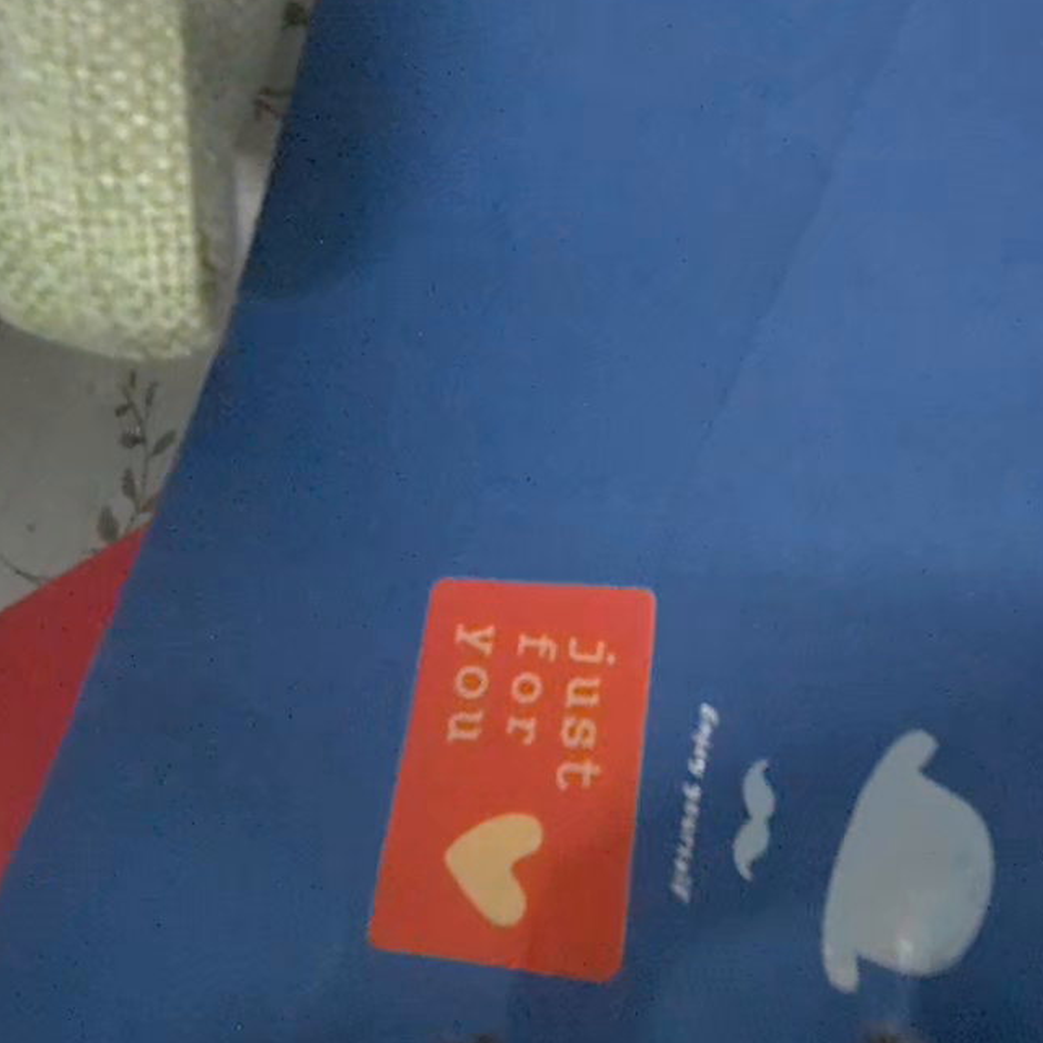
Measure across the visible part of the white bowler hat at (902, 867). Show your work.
Actual span ≈ 1.4 cm
Edge pixels: (840, 845), (991, 899)
Span in pixels = √((991 − 840)² + (899 − 845)²) = 160 px
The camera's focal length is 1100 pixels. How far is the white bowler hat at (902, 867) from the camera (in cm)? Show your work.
Distance = focal length × actual span / span in pixels = 1100 × 1.4 / 160 = 9.6 cm
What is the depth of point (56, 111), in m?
0.103
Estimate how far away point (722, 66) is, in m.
0.133
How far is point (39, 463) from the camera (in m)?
0.185
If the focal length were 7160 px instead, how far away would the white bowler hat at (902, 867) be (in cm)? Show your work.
Distance = focal length × actual span / span in pixels = 7160 × 1.4 / 160 = 62.6 cm
